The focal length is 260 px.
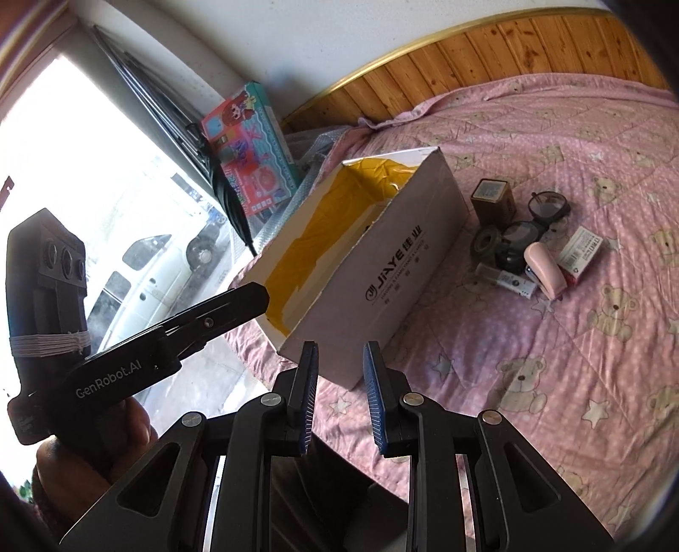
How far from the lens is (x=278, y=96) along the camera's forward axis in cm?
86.5

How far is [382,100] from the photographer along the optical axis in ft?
2.260

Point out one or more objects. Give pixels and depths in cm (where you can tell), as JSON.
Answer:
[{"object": "cardboard box", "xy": [408, 255], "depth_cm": 29.4}, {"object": "pink stapler", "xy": [545, 268], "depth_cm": 19.8}, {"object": "white carton", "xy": [580, 251]}]

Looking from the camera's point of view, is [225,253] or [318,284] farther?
[225,253]

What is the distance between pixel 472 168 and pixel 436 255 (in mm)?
222

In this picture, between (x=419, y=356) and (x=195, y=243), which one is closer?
(x=419, y=356)

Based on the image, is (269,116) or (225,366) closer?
(269,116)

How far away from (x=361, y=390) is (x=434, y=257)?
192 millimetres

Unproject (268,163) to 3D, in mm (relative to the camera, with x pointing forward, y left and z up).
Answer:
(852, 243, 426)

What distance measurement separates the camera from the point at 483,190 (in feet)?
0.957

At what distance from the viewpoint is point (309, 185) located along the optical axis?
82.2cm

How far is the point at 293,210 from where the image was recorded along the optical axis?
807 millimetres

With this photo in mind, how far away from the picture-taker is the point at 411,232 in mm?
287

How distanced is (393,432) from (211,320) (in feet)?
0.330

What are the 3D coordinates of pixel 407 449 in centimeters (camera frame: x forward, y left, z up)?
(6.6, -2.2, -5.1)

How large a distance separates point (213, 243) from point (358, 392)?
14.682 feet

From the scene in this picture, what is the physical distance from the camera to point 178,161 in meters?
1.014

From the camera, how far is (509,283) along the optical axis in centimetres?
24.5
